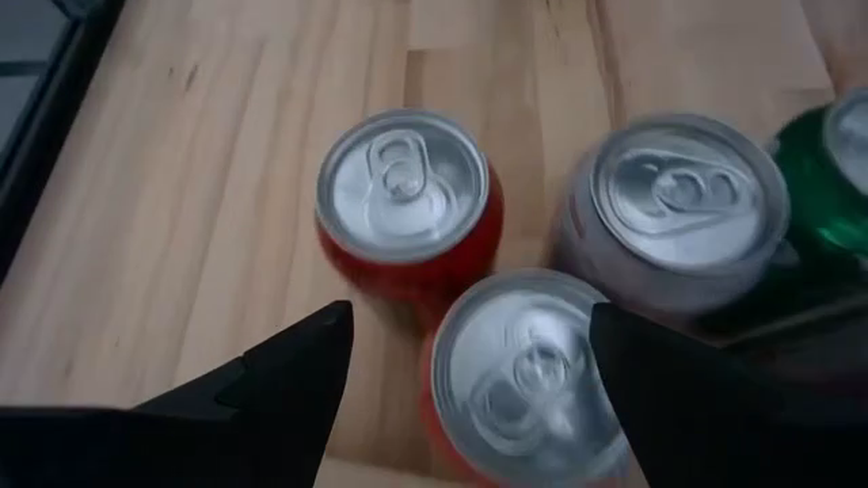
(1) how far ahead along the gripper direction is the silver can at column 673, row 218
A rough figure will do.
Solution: About 3 centimeters.
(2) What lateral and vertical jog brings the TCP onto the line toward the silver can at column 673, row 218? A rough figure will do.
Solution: Right: 6 centimeters, up: 2 centimeters.
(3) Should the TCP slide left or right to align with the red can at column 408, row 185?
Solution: Left.
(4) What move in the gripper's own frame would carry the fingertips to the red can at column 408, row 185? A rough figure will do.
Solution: Left: 2 centimeters, up: 3 centimeters, forward: 4 centimeters.
